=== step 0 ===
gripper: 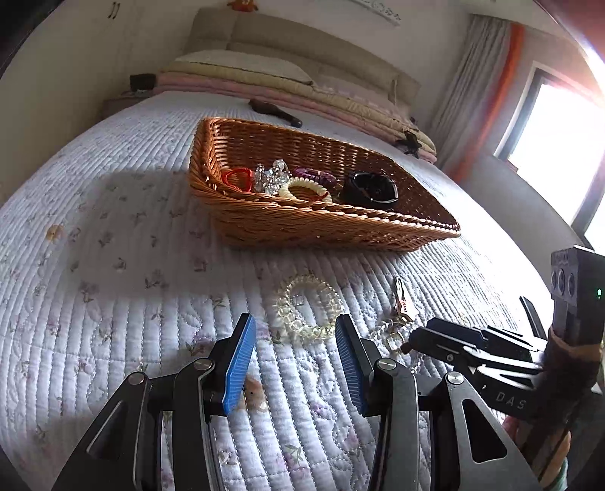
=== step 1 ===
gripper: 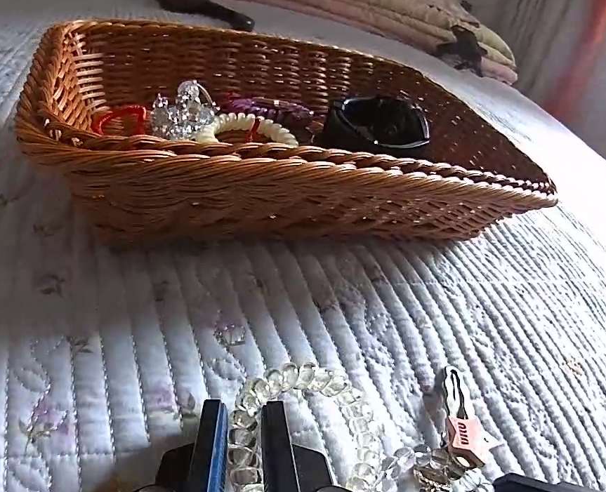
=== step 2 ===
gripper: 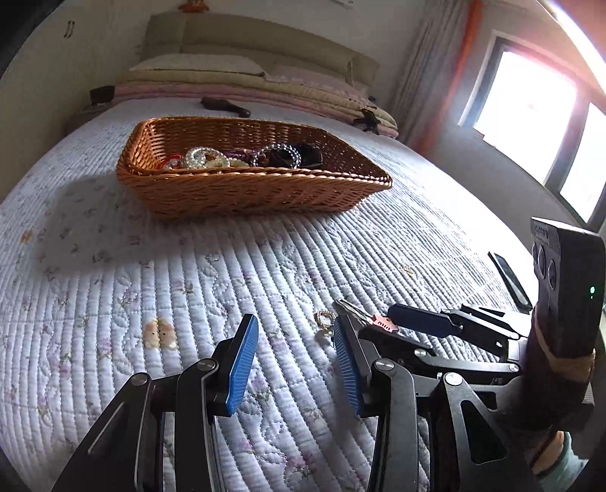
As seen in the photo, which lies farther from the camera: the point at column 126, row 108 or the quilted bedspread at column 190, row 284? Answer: the point at column 126, row 108
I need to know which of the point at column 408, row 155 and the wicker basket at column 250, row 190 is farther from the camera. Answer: the point at column 408, row 155
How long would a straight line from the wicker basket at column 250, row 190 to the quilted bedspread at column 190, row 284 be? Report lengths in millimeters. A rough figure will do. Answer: 89 millimeters
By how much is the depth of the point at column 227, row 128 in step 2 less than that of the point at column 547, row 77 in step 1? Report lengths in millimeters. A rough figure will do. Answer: 1558 millimeters
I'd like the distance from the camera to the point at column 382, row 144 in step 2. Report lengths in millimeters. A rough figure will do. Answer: 967 millimeters
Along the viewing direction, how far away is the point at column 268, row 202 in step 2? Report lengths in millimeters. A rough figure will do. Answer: 214 millimeters
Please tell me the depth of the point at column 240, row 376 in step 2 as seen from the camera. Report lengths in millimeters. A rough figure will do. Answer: 84 millimeters
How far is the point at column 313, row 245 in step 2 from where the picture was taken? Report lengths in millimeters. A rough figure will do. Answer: 219 millimeters
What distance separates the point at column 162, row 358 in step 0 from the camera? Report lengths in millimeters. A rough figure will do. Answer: 102 millimeters
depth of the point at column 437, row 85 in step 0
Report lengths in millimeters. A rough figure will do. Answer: 1521 millimeters
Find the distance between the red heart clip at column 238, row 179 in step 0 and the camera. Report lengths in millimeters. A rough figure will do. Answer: 230 millimeters
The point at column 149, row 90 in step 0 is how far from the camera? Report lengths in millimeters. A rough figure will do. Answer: 1066 millimeters
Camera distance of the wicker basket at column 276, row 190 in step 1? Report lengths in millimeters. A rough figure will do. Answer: 156 millimeters
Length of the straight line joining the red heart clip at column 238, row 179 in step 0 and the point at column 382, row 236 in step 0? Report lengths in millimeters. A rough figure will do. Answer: 154 millimeters
